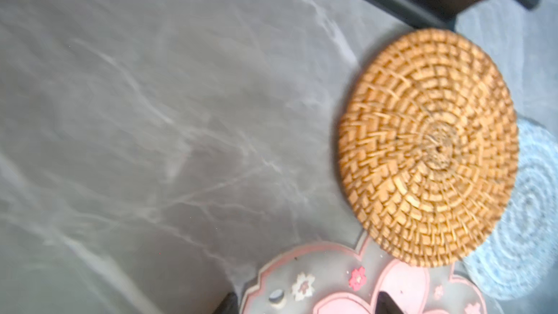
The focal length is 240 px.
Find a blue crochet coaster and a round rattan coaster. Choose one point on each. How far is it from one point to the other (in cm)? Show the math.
Blue crochet coaster: at (509, 263), depth ≈ 15.2 cm
Round rattan coaster: at (428, 133), depth ≈ 11.5 cm
Offset in the image plane ≈ 10.0 cm
Depth offset = 15.2 − 11.5 = 3.7 cm
Total distance = √(offset in the image plane² + depth offset²) = √(10.0² + 3.7²) = 10.7 cm
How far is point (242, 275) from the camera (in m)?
0.097
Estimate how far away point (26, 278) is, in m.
0.074
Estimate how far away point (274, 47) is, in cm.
9.5
